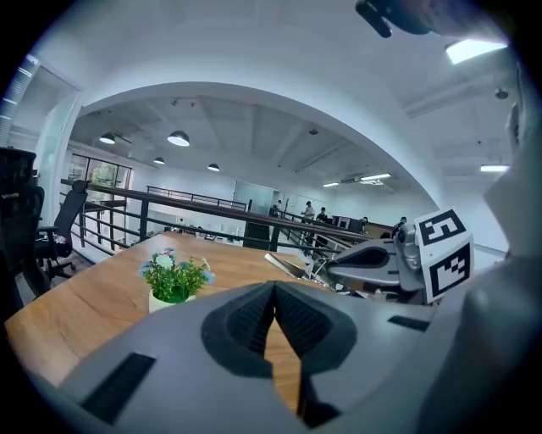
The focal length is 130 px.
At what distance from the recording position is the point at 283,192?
5398mm

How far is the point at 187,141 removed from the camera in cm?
227.8

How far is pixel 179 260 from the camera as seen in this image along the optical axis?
1.628ft

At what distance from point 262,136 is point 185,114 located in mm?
2476

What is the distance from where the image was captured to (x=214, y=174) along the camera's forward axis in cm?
509.8

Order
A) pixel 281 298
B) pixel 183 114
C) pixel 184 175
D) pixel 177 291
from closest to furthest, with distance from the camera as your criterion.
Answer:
pixel 281 298 < pixel 177 291 < pixel 183 114 < pixel 184 175

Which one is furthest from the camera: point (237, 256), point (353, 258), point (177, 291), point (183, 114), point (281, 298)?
point (183, 114)

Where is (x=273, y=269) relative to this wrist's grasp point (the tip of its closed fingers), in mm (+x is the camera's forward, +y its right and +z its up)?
(524, 2, -223)

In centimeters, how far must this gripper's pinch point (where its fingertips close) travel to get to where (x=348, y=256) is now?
13.0

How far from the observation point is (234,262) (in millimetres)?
626

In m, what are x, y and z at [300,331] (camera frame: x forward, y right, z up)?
(0.064, 0.018, -0.073)

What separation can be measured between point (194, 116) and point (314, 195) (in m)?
5.30

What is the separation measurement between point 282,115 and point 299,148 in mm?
1439

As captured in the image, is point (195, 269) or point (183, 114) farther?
point (183, 114)

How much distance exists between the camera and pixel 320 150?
144.21 inches

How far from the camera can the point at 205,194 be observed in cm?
529.0

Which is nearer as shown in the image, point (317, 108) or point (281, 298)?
point (281, 298)

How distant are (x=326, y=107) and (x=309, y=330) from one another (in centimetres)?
162.7

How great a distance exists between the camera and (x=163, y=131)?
3365mm

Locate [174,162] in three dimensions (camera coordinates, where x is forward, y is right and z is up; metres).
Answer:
(4.647, -4.289, 2.435)

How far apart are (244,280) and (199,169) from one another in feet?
19.10

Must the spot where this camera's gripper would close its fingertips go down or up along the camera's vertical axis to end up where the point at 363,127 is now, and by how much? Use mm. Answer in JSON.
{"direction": "up", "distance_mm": 1099}

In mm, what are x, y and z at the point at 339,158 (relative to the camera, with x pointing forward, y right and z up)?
(3719, 2244, 1917)

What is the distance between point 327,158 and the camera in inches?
153.05

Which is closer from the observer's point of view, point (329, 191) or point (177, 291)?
point (177, 291)

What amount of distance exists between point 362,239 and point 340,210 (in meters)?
4.44

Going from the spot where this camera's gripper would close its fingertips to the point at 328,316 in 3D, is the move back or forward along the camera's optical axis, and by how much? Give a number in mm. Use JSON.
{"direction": "back", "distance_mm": 60}
